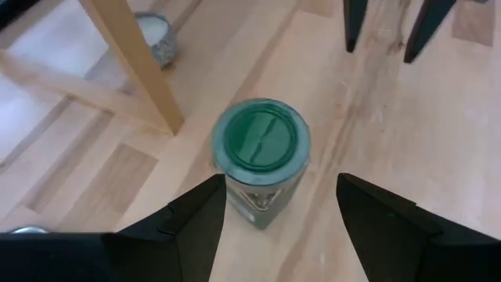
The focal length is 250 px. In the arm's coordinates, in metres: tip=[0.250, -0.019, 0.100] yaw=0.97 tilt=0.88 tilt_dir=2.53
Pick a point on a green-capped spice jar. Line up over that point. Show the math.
Green-capped spice jar: pixel (260, 133)
Going straight down, the gripper lands at: (276, 188)
Error right in the picture ≈ -0.007 m
Error up in the picture ≈ 0.023 m
Picture right, in the arm's axes = (cos(yaw), sin(yaw)) = (cos(0.97), sin(0.97)) = (0.565, 0.825)
Picture up, in the arm's axes = (-sin(yaw), cos(yaw)) = (-0.825, 0.565)
Move = error right * picture right + error up * picture up = -0.007 * (0.565, 0.825) + 0.023 * (-0.825, 0.565) = (-0.023, 0.007) m
New position = tip + move = (0.250, -0.019) + (-0.023, 0.007) = (0.227, -0.012) m
Length of the move = sqrt((-0.023)^2 + 0.007^2) = 0.024 m
Already lined up (within 0.02 m)? 0.024 >= 0.02, so no
